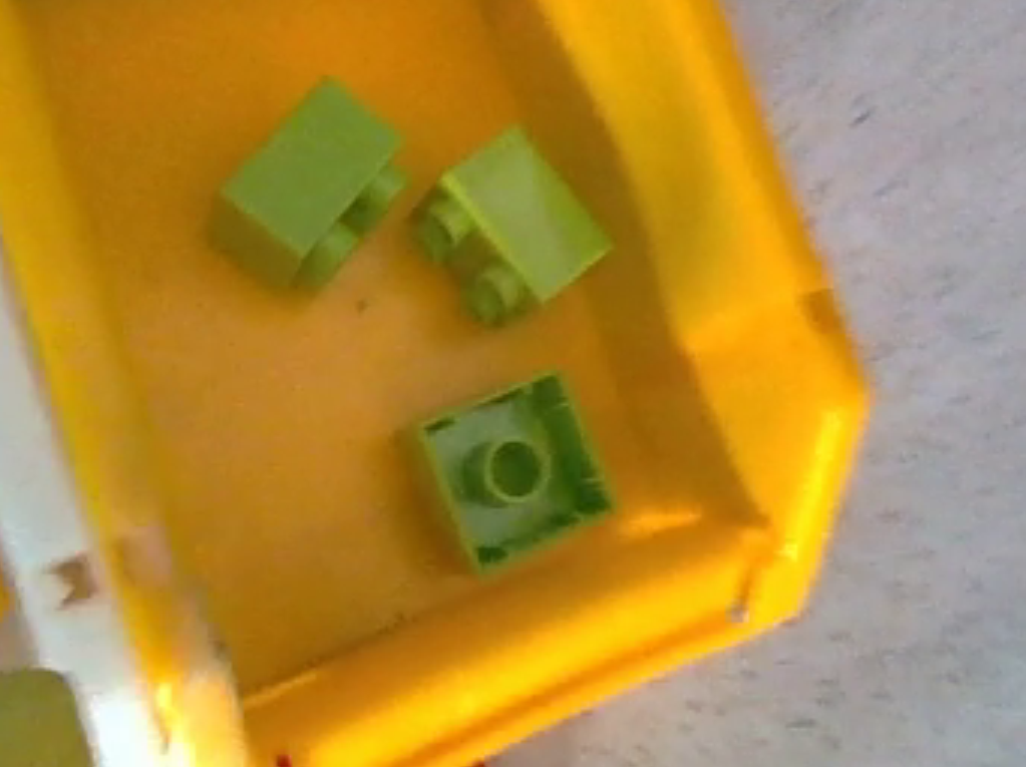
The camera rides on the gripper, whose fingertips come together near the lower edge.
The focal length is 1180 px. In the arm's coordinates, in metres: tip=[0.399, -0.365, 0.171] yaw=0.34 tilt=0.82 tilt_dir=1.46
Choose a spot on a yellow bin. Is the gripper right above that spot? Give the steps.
Yellow bin: pixel (702, 130)
Where the gripper would land: (346, 659)
Gap right in the picture ≈ 0.050 m
Gap up in the picture ≈ 0.093 m
Picture right, in the arm's axes = (cos(yaw), sin(yaw)) = (cos(0.34), sin(0.34)) = (0.943, 0.333)
Picture up, in the arm's axes = (-sin(yaw), cos(yaw)) = (-0.333, 0.943)
Move = gap right * picture right + gap up * picture up = 0.050 * (0.943, 0.333) + 0.093 * (-0.333, 0.943) = (0.016, 0.104) m
Target = tip + move = (0.399, -0.365) + (0.016, 0.104) = (0.415, -0.261) m
Length of the move = sqrt(0.016^2 + 0.104^2) = 0.105 m
Lined up (within 0.02 m)? 0.105 >= 0.02, so no
